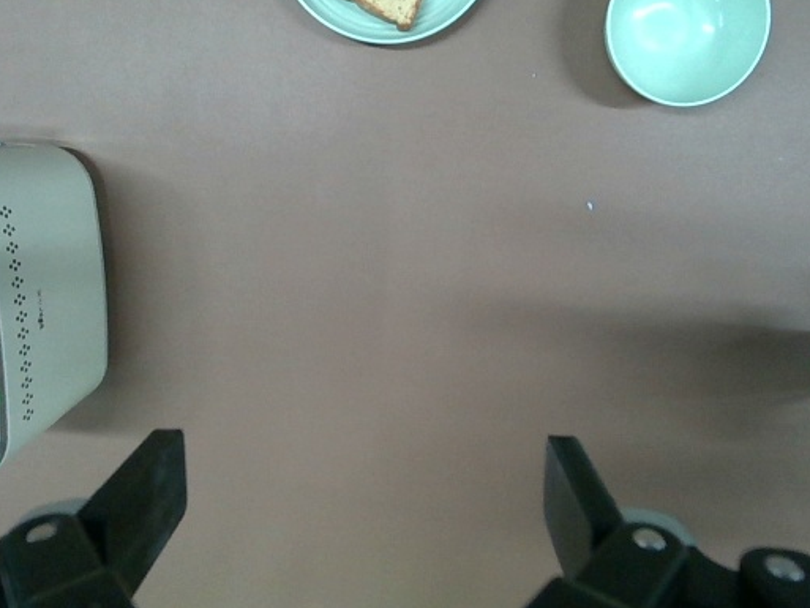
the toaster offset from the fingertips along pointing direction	27.0 cm
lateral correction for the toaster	left
